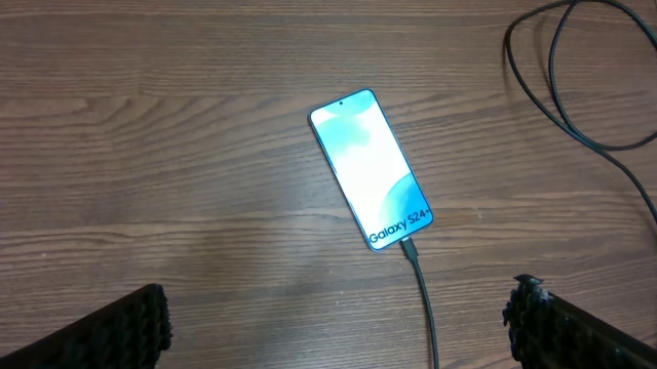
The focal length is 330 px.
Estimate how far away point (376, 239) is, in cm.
33.4
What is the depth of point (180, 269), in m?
0.313
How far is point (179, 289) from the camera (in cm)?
31.1
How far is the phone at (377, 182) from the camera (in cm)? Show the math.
Real size ≈ 15.6 cm
Edges: (338, 100), (404, 237)
Apparent size = √((404 − 338)² + (237 − 100)²) = 152 px
Distance = focal length × real size ÷ apparent size = 330 × 15.6 ÷ 152 = 33.9 cm
